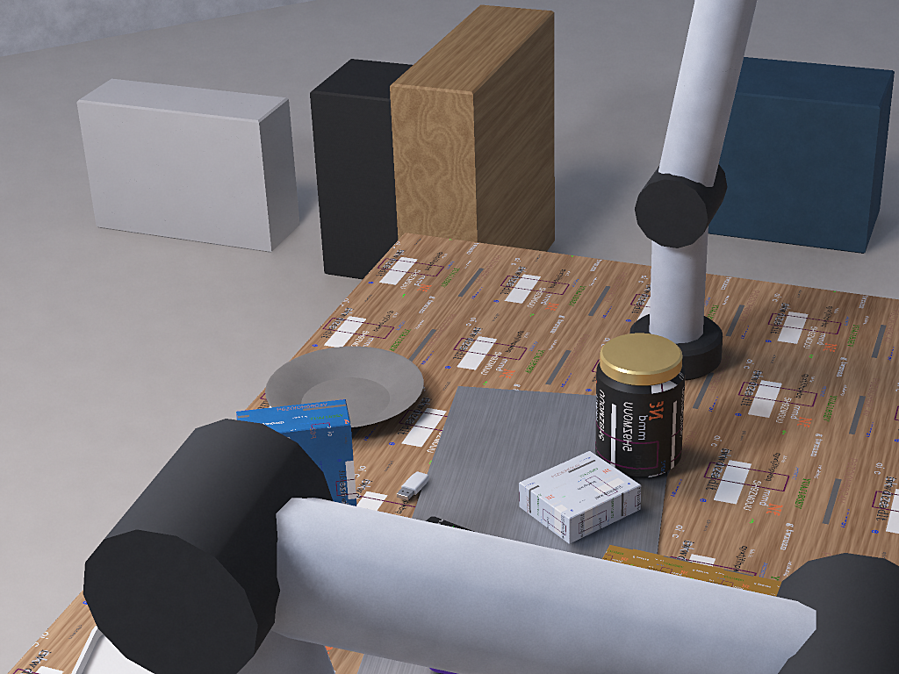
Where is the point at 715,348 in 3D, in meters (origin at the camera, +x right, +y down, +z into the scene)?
(0.272, 0.012, 1.645)

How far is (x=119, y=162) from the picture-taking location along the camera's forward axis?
3430mm

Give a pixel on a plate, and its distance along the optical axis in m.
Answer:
[351,378], 1.666 m

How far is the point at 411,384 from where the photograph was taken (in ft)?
5.34

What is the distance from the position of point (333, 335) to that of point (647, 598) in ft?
3.36

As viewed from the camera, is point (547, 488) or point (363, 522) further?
point (547, 488)

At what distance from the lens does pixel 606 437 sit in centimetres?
148.5

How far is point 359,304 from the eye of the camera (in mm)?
1815

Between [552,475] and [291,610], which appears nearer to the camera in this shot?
[291,610]

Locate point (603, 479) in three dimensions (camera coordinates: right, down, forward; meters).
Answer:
(0.138, 0.128, 1.444)

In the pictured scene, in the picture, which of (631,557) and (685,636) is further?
(631,557)

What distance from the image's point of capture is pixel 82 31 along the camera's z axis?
15.188 feet

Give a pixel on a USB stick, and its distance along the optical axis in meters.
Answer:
[413,485], 1.482 meters

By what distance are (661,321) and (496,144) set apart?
4.420 feet

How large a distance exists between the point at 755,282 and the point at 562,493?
1.687 feet

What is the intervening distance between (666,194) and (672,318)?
0.466 ft

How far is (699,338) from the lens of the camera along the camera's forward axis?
1653mm

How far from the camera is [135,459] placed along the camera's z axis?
2.73 m

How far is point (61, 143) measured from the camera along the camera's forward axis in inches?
156.50
